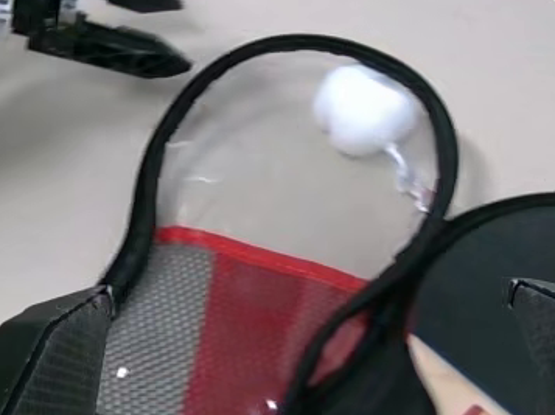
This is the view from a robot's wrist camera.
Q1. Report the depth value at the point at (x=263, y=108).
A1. 412 mm

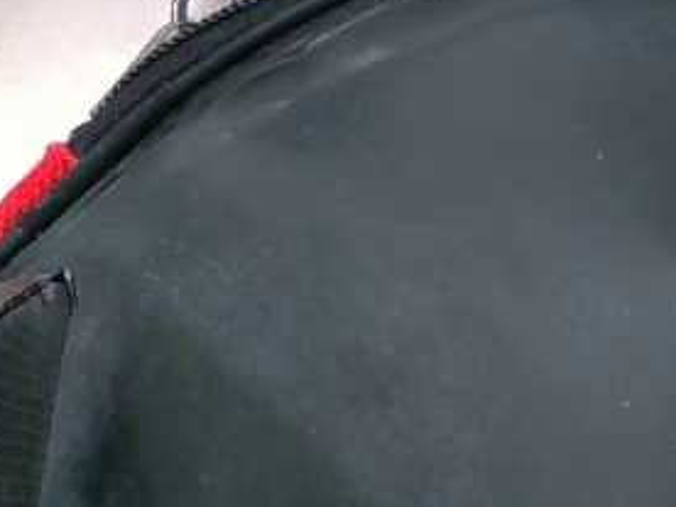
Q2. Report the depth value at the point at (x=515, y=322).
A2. 108 mm

